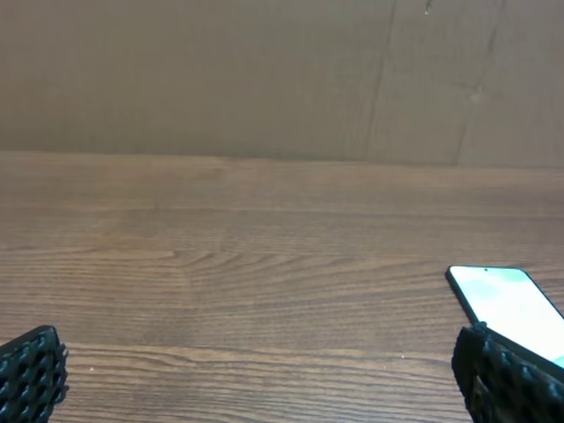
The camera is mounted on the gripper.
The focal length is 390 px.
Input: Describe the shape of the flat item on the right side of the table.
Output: Rectangular with rounded corners
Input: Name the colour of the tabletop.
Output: The tabletop is brown.
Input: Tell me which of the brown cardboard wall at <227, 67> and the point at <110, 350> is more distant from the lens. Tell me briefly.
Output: Looks like the brown cardboard wall at <227, 67>.
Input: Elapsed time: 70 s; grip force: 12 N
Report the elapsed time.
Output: 70 s
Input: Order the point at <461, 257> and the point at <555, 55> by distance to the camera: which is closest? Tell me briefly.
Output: The point at <461, 257>, by the look of it.
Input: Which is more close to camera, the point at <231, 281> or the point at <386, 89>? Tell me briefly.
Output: The point at <231, 281> is in front.
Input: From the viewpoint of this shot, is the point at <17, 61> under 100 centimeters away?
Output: yes
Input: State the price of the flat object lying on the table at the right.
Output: I can't tell its price from the photo.
